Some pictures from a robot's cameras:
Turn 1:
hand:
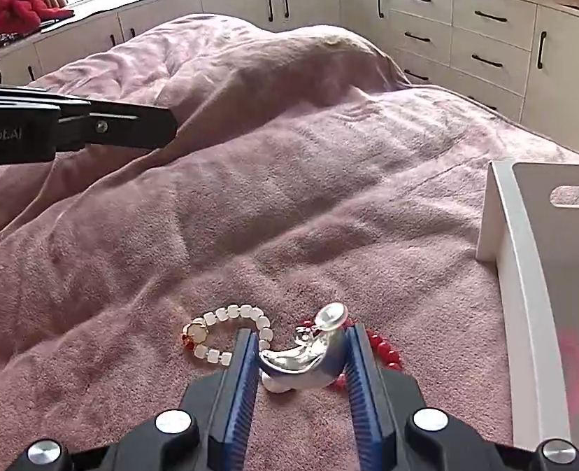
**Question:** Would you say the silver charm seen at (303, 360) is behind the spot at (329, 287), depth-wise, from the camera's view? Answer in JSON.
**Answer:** {"value": false}

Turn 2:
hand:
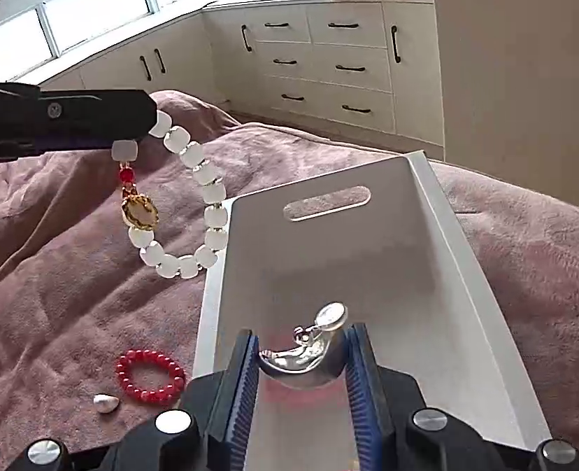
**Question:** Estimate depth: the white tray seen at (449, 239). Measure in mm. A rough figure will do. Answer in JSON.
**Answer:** {"value_mm": 264}

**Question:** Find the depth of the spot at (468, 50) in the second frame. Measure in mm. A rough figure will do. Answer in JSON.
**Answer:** {"value_mm": 816}

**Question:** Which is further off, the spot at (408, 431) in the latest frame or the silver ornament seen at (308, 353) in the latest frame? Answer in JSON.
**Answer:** {"value": "silver ornament seen at (308, 353) in the latest frame"}

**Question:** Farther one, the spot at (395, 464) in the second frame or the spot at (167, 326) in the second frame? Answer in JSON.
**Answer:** {"value": "spot at (167, 326) in the second frame"}

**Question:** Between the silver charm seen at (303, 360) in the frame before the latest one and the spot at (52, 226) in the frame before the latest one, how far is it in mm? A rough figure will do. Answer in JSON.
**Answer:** {"value_mm": 395}

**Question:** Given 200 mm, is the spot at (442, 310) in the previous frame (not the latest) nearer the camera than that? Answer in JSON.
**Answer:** {"value": false}

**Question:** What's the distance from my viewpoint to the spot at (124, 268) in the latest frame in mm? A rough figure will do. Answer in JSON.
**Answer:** {"value_mm": 494}

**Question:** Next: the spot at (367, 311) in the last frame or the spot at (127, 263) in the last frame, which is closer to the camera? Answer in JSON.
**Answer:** {"value": "spot at (367, 311) in the last frame"}

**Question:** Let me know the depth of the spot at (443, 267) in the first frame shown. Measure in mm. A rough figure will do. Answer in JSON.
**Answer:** {"value_mm": 340}

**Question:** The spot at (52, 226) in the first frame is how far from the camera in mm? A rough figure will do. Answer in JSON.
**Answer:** {"value_mm": 415}

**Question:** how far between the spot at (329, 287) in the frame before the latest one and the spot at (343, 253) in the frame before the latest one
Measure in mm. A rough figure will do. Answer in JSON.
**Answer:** {"value_mm": 40}

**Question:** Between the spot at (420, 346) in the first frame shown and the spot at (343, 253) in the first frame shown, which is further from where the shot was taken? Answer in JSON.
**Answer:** {"value": "spot at (343, 253) in the first frame shown"}

